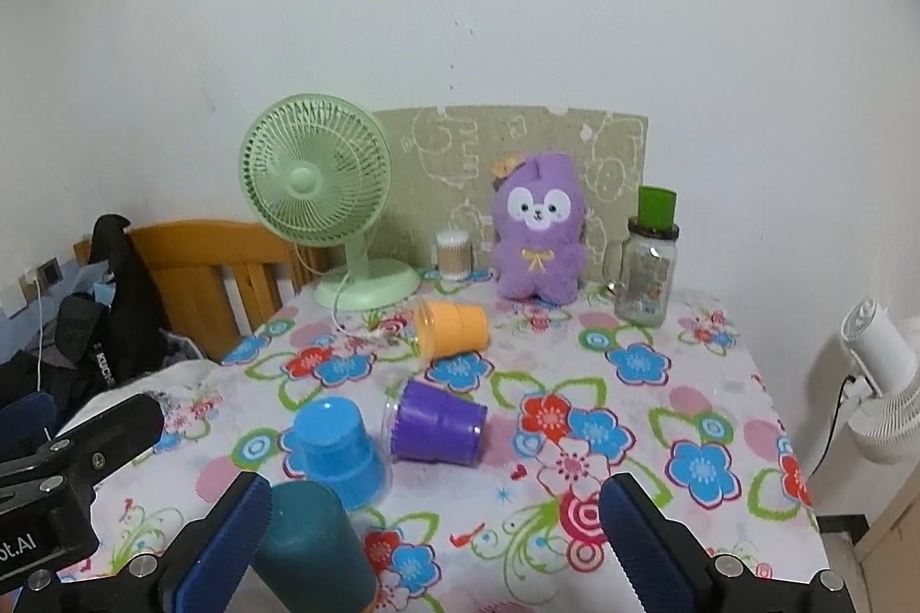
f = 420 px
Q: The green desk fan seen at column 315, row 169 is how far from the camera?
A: 18.4 inches
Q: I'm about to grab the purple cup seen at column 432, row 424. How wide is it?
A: 3.1 inches
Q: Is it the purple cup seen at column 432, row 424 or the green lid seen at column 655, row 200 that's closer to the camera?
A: the purple cup
